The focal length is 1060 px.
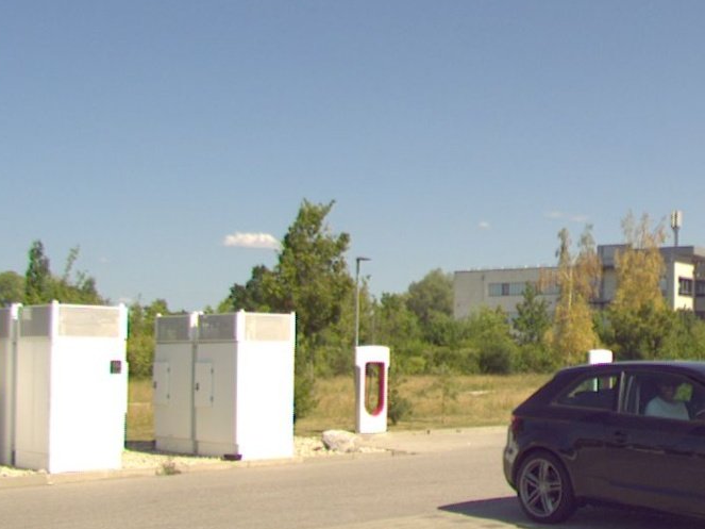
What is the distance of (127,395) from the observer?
16.0 meters

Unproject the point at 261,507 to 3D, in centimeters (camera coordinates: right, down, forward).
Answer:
(-88, 236, 1087)

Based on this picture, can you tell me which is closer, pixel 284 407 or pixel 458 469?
pixel 458 469

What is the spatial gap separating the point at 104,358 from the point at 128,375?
1.39ft

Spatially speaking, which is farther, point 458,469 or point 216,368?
point 216,368

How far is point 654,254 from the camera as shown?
58704 mm

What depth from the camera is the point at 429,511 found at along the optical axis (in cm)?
1007

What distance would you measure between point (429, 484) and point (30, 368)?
6228 mm

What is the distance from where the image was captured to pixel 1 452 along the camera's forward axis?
16.6 meters

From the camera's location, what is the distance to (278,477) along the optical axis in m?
15.1

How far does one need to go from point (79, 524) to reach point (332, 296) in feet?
68.3

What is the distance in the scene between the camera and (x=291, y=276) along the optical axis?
100 ft

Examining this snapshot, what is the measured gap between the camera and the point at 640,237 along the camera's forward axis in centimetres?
5879

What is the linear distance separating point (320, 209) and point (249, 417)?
610 inches

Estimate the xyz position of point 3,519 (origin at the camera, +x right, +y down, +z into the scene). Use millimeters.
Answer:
(-3291, 2418, 11030)

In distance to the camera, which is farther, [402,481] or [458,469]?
[458,469]

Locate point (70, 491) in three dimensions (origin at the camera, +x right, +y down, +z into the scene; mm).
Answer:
(-3482, 2823, 14346)

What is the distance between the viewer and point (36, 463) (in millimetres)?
15575

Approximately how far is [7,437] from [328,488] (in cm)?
551

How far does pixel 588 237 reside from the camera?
5761 cm

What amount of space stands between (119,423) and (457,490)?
572cm

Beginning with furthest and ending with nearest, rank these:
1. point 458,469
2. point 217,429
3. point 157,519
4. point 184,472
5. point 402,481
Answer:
1. point 217,429
2. point 184,472
3. point 458,469
4. point 402,481
5. point 157,519

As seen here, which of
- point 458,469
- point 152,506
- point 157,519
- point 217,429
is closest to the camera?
point 157,519
